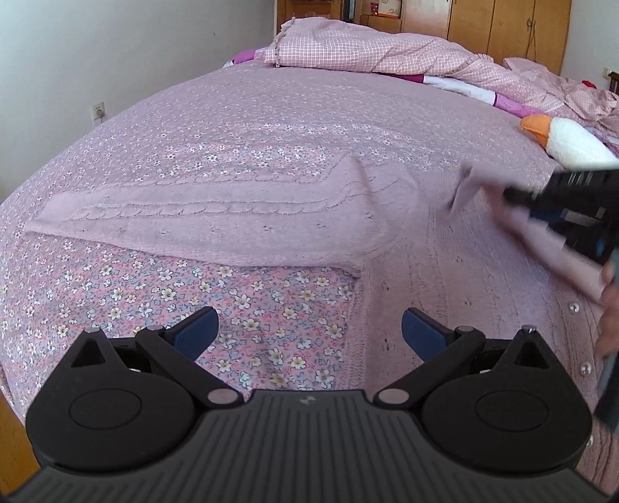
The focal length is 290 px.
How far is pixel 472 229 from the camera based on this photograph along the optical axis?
0.938ft

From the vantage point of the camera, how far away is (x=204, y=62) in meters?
1.963

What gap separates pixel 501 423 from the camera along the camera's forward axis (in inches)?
1.66

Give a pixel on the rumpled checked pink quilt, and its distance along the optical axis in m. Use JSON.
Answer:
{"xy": [386, 54], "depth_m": 0.846}

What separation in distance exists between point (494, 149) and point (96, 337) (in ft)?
2.114

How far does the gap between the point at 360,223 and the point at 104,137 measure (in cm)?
52.0

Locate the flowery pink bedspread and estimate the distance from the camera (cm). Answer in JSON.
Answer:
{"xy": [247, 302], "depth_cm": 21.4}

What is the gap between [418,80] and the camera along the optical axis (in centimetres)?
89.7

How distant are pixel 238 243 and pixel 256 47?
3.175 m

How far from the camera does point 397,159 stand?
391mm

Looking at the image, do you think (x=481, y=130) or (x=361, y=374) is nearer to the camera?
(x=361, y=374)

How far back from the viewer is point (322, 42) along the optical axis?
0.832 metres

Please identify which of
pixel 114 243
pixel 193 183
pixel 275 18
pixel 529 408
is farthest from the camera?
pixel 275 18

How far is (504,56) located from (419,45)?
1.930m

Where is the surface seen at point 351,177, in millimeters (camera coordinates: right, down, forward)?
(45, -72, 312)

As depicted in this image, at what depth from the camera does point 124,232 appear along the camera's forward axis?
25.2cm

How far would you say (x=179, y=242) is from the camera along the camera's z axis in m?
0.249

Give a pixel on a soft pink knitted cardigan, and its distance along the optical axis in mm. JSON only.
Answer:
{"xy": [240, 217], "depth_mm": 281}

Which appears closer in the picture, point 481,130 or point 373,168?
point 373,168

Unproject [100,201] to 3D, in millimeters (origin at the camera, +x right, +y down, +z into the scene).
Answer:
(-267, -52, 292)

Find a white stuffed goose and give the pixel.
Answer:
(573,144)
